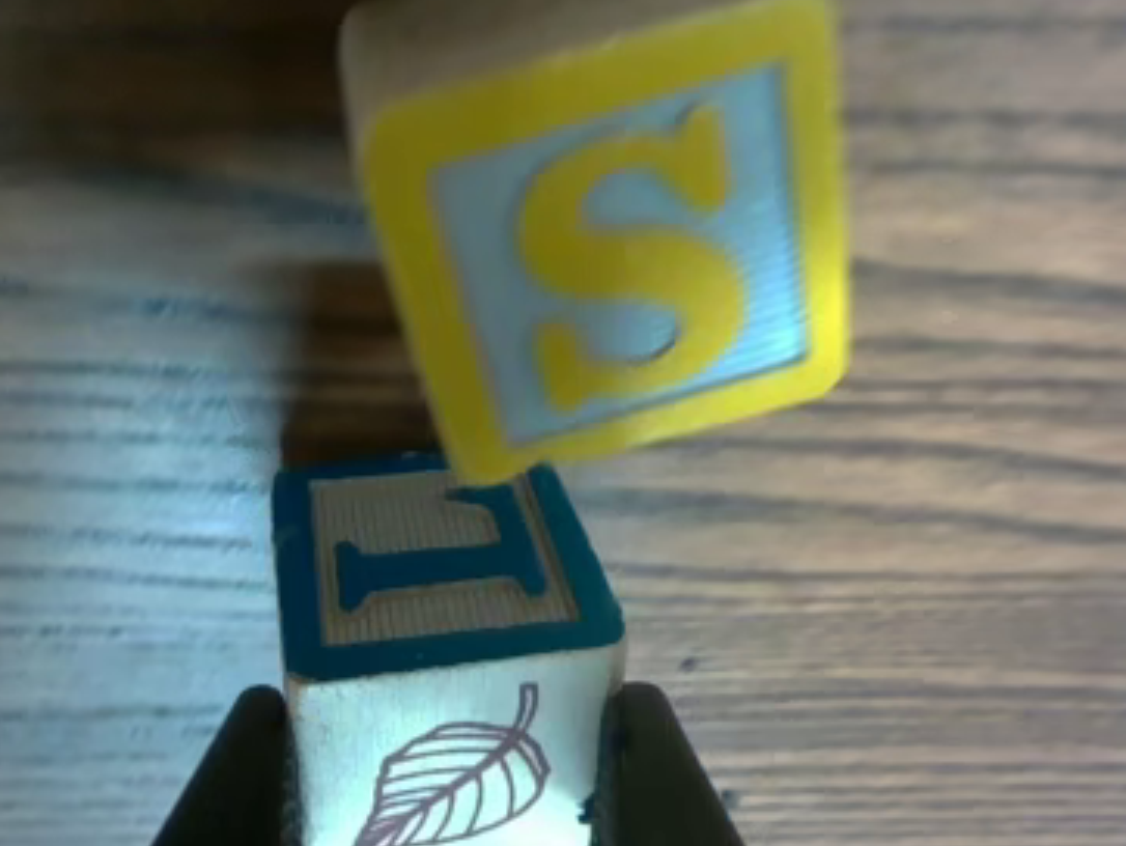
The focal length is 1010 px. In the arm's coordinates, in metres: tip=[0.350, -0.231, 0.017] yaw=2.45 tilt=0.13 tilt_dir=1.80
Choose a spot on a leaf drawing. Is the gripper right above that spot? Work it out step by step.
Leaf drawing: at (465, 776)
Going straight down, the gripper lands at: (419, 745)
Error right in the picture ~ 0.003 m
Error up in the picture ~ 0.005 m (measured in the arm's xy plane; from this camera angle, the point appears below the landing spot)
Picture right, in the arm's axes = (cos(yaw), sin(yaw)) = (cos(2.45), sin(2.45)) = (-0.770, 0.638)
Picture up, in the arm's axes = (-sin(yaw), cos(yaw)) = (-0.638, -0.770)
Move = error right * picture right + error up * picture up = 0.003 * (-0.770, 0.638) + 0.005 * (-0.638, -0.770) = (-0.005, -0.002) m
Goal = tip + move = (0.350, -0.231) + (-0.005, -0.002) = (0.345, -0.233) m
Distance to move = sqrt((-0.005)**2 + (-0.002)**2) = 0.005 m
Lined up (within 0.02 m)? 0.005 < 0.02, so yes
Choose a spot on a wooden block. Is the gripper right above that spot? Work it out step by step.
Wooden block: at (449, 614)
Going straight down, the gripper lands at: (419, 745)
Error right in the picture ~ 0.003 m
Error up in the picture ~ 0.018 m
Picture right, in the arm's axes = (cos(yaw), sin(yaw)) = (cos(2.45), sin(2.45)) = (-0.770, 0.638)
Picture up, in the arm's axes = (-sin(yaw), cos(yaw)) = (-0.638, -0.770)
Move = error right * picture right + error up * picture up = 0.003 * (-0.770, 0.638) + 0.018 * (-0.638, -0.770) = (-0.014, -0.012) m
Goal = tip + move = (0.350, -0.231) + (-0.014, -0.012) = (0.336, -0.243) m
Distance to move = sqrt((-0.014)**2 + (-0.012)**2) = 0.018 m
Lined up (within 0.02 m)? 0.018 < 0.02, so yes
